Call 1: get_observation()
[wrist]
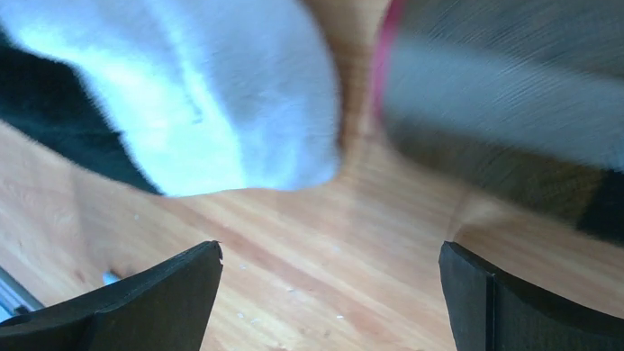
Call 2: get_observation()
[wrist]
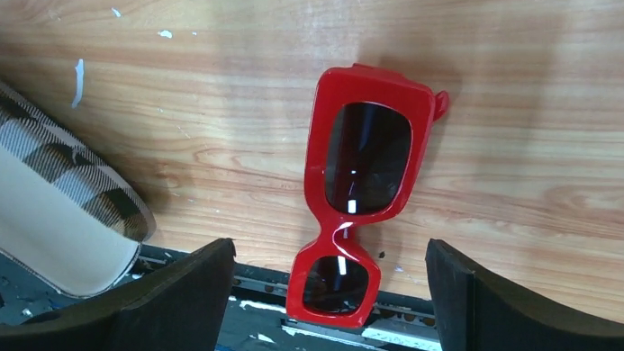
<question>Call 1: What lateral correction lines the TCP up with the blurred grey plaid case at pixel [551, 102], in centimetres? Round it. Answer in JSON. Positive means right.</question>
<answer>{"right_cm": 7}</answer>
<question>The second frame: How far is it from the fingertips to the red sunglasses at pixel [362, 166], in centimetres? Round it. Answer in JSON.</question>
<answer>{"estimate_cm": 4}</answer>
